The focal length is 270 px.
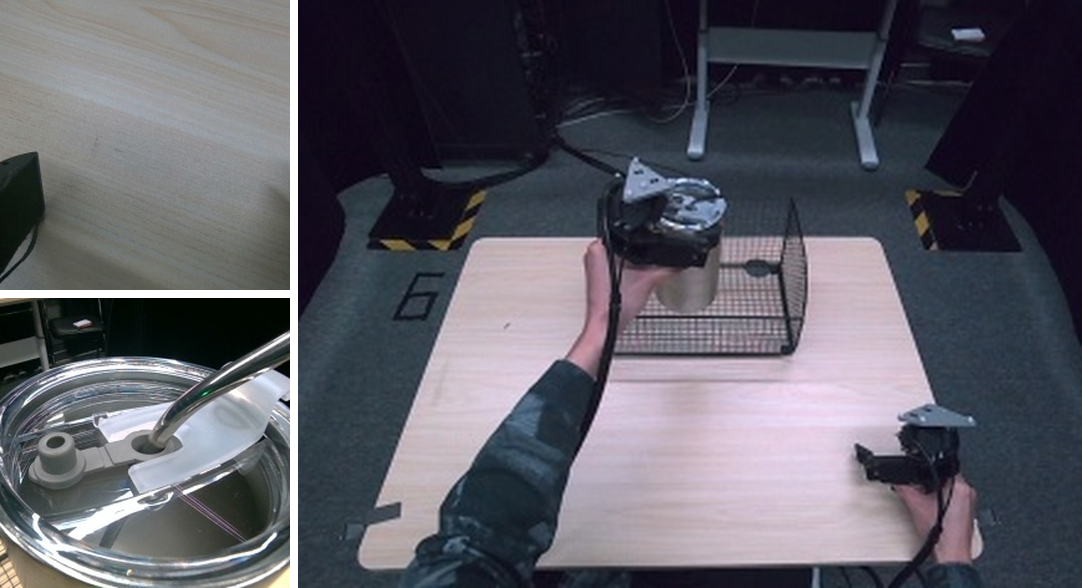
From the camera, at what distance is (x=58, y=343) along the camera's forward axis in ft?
7.354

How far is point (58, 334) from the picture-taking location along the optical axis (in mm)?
2025

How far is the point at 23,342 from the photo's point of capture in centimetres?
187.5

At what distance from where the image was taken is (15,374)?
2.147 metres

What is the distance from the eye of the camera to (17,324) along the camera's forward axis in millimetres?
1833

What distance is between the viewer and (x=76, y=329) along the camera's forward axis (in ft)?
6.746

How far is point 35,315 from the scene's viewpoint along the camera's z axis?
1.814m

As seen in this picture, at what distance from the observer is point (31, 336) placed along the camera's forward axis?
1.943m
